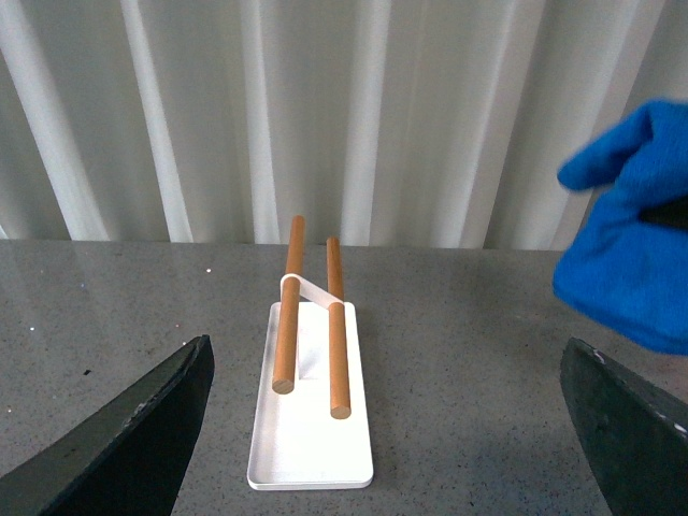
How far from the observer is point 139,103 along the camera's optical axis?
23.68 inches

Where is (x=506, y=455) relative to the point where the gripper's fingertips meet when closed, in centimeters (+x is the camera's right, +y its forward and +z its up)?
(14.2, 29.2, -15.5)

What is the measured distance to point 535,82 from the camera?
600mm

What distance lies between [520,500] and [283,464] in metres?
0.203

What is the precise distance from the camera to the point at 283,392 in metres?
0.286

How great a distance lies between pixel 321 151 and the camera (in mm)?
656

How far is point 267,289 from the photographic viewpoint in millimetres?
603

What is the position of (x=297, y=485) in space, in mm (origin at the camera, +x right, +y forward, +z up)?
(-38, 352, -182)

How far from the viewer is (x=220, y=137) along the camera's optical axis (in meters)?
0.645

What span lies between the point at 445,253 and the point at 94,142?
1.864ft

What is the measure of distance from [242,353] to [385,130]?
1.183 feet

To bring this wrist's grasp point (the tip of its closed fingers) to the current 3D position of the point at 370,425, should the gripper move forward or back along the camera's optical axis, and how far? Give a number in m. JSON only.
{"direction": "forward", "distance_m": 0.314}

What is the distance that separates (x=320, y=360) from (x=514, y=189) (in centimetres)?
44.1

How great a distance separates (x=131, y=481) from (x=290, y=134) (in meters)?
0.589

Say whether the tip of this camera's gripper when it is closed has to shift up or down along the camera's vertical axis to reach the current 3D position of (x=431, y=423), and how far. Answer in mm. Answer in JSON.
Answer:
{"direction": "down", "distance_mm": 134}

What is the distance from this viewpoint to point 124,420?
0.230ft

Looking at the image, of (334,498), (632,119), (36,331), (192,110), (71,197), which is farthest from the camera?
(71,197)

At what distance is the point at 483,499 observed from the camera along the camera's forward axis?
1.168 ft

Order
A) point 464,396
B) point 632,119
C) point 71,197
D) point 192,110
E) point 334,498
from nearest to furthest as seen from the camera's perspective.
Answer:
point 632,119, point 334,498, point 464,396, point 192,110, point 71,197

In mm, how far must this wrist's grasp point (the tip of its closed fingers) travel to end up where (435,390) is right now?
385

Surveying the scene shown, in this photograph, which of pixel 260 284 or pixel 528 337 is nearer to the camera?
pixel 528 337

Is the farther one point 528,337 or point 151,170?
point 151,170

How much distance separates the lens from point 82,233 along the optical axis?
0.693 m

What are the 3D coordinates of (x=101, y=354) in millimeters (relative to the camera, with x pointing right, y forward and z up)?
(-274, 482, -101)

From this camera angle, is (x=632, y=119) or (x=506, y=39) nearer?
(x=632, y=119)

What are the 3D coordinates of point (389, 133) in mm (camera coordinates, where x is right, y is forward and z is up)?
(66, 616, 188)

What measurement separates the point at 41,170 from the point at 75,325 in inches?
11.76
